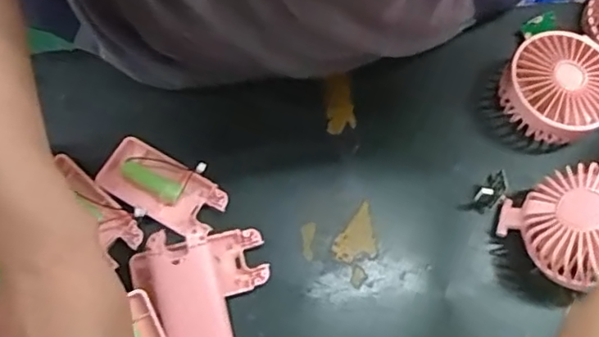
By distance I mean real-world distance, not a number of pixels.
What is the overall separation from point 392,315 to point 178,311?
0.155 m

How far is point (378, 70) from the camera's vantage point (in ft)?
1.564

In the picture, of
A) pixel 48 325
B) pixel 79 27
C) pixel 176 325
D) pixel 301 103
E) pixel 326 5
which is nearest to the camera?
pixel 48 325

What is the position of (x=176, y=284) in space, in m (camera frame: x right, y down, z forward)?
(-0.084, 0.079, 0.379)

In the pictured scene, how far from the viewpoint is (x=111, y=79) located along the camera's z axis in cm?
43.8

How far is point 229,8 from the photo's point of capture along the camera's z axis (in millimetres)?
305

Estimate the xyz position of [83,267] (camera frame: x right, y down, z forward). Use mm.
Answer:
(-110, 50, 283)

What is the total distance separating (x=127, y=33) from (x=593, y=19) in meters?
0.389

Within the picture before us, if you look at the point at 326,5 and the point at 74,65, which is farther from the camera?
the point at 74,65

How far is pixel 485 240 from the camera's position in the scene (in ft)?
1.444

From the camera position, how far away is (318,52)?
0.354 m

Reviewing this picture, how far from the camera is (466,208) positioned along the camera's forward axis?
444 mm

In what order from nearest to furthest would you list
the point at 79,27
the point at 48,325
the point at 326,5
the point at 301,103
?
the point at 48,325 → the point at 326,5 → the point at 79,27 → the point at 301,103

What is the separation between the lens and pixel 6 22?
0.274m

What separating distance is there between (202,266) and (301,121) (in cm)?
14.9

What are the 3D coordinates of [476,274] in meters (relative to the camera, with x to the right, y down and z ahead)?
(0.138, 0.083, 0.433)

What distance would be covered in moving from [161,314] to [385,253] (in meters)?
0.170

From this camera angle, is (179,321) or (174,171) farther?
(174,171)

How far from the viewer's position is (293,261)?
41.9 centimetres

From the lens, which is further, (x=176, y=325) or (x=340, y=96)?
(x=340, y=96)

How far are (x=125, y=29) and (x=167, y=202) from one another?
13.3 centimetres

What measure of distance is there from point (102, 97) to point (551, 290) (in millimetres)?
378

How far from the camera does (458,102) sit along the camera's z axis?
0.478m
